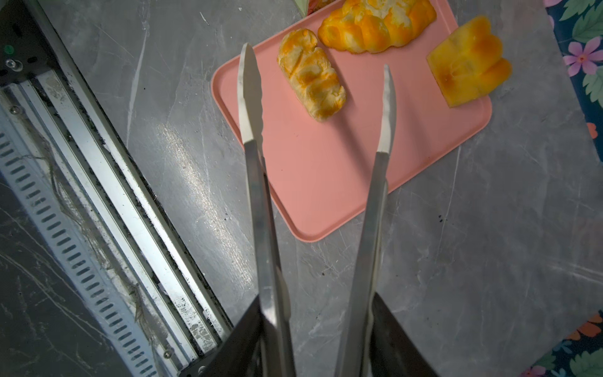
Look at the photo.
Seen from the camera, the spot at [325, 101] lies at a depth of 28.0 cm.
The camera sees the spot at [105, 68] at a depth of 27.9 cm.
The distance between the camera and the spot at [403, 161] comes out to 34.1 cm.
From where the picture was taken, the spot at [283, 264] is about 32.2 cm away.
